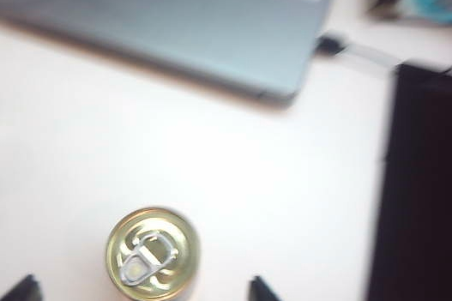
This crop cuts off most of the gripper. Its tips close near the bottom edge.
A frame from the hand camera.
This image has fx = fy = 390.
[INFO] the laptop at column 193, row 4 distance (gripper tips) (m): 0.329
